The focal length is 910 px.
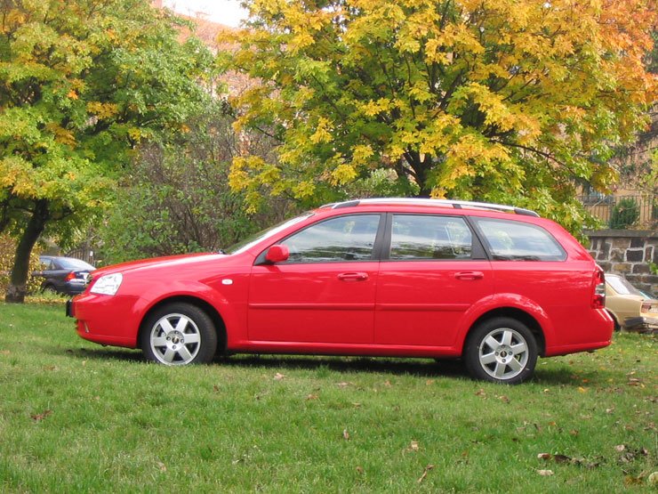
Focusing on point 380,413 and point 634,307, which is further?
point 634,307

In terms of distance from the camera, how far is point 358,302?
828 centimetres

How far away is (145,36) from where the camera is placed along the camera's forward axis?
19.0 metres

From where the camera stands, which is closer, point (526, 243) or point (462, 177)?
point (526, 243)

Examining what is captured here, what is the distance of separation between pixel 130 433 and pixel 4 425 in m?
0.75

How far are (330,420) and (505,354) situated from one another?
290 centimetres

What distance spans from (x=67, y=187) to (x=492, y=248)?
1110cm

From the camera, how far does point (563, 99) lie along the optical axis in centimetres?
1403

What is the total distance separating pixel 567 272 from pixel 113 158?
1299cm

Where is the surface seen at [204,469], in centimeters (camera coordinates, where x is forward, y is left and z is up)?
(466, 64, -114)

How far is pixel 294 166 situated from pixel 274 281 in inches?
278

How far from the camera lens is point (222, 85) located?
19.4m

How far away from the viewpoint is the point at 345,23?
578 inches

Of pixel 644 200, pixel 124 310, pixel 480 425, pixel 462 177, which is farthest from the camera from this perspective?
pixel 644 200

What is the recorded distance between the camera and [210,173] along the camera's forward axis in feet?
53.1

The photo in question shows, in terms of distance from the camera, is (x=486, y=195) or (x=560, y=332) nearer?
(x=560, y=332)

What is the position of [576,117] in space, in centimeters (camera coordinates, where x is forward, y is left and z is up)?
(1352, -368, 193)

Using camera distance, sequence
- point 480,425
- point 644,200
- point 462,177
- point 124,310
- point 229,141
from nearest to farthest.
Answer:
point 480,425, point 124,310, point 462,177, point 229,141, point 644,200

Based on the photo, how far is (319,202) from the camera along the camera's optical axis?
48.0ft

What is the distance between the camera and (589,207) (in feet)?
88.4

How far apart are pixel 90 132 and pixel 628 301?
11638mm

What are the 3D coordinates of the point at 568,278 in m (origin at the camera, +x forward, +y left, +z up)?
(8.38, -2.20, -0.29)

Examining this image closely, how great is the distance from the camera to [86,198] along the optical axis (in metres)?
17.5
